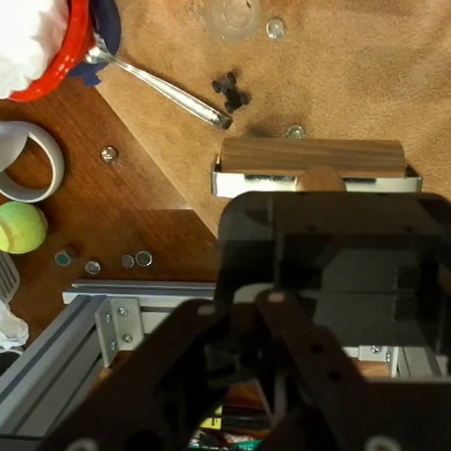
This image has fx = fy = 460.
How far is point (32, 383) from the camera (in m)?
0.42
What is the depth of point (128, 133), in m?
0.53
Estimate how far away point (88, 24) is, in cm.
40.0
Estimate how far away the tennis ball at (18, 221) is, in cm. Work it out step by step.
Actual span ≈ 6.0 cm
Edge pixels: (12, 253), (22, 203)
Span in the image = √((22 - 12)² + (253 - 203)²) = 51 px
Distance from the camera = focal length · actual span / span in the image = 460 · 6.0 / 51 = 54.1 cm
